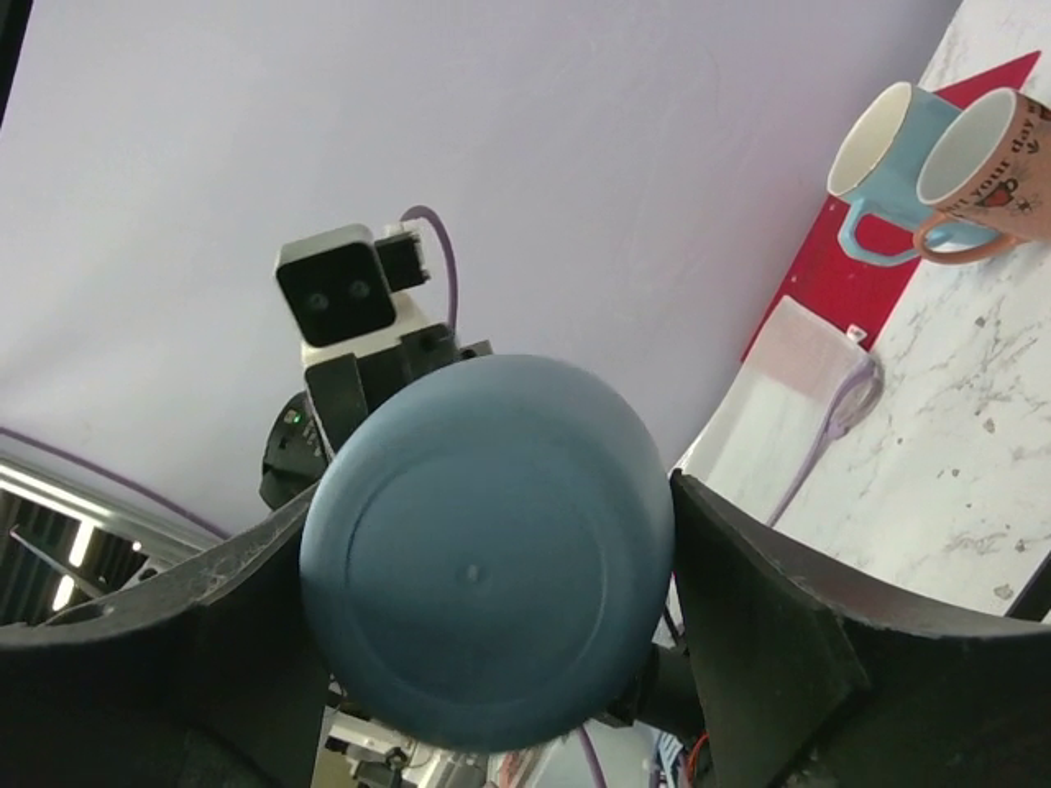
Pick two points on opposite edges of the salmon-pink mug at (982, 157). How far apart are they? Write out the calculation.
Real size ~ 9.8 cm
Opposite edges: (982, 97), (982, 258)
Apparent size = 258 - 97 = 161 px
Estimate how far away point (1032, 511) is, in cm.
32.9
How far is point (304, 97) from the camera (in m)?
0.730
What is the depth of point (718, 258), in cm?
76.3
